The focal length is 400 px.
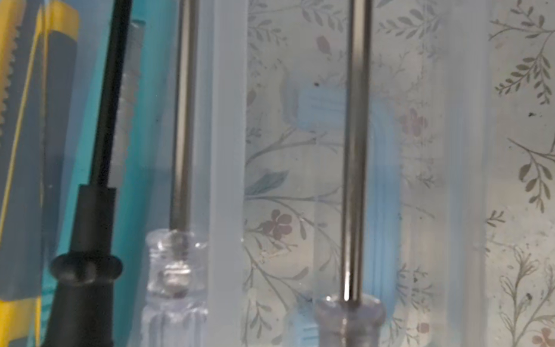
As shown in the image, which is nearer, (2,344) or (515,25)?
(2,344)

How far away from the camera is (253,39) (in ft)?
0.765

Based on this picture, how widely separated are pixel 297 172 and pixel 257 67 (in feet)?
0.193

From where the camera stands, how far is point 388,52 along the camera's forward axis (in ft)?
0.703

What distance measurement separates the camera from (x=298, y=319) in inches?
8.63

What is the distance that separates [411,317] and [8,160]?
0.607ft

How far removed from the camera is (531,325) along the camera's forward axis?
189 millimetres

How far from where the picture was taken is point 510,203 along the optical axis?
0.639ft

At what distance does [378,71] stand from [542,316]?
0.495 feet

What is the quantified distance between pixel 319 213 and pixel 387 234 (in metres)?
0.039

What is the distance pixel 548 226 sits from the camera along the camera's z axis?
7.45 inches

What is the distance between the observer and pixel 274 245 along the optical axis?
225 mm

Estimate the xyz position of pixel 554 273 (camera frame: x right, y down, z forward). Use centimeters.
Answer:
(14.6, 4.9, 18.7)

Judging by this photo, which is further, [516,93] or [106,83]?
[516,93]

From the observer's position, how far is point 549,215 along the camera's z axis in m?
0.189

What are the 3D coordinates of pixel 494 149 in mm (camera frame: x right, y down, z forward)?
(116, -12, 198)

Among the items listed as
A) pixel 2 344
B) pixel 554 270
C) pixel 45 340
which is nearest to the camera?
pixel 45 340

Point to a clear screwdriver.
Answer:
[347, 336]
